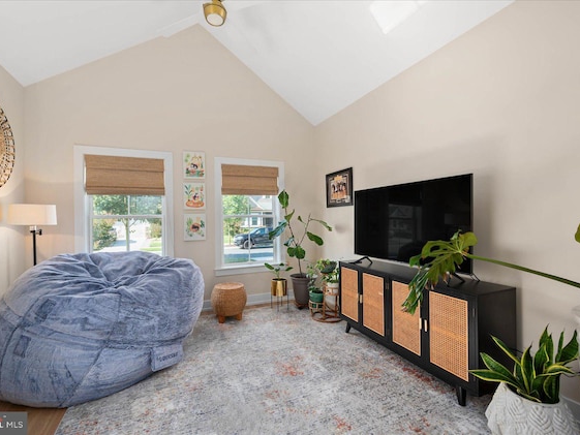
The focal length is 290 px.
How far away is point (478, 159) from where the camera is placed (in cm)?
235

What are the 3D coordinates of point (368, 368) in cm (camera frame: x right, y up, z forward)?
(65, -124, 243)

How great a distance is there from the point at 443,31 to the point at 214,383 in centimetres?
337

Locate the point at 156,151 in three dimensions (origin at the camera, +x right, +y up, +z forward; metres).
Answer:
(-1.73, 0.86, 3.80)

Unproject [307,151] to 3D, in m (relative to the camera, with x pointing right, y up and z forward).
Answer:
(0.28, 1.05, 4.68)

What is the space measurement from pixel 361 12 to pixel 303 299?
10.8 ft

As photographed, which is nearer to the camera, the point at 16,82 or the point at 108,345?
the point at 108,345

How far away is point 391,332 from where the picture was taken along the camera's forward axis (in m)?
2.57

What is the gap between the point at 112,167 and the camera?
3.57 m

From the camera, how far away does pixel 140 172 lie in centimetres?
369

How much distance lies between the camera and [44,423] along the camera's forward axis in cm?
179

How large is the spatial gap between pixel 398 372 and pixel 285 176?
9.88 ft

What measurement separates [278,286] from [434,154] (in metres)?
2.49

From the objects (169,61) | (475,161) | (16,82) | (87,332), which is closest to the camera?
(87,332)

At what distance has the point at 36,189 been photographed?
3.30 m

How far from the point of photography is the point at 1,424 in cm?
175

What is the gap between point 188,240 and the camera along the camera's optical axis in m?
3.94

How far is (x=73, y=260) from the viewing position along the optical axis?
261 centimetres

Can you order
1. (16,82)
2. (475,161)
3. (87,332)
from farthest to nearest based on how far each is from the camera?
(16,82) > (475,161) > (87,332)

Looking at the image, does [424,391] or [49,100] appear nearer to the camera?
[424,391]

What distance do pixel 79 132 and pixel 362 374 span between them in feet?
13.0

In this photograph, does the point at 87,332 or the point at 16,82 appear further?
the point at 16,82

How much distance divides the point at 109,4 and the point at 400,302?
147 inches
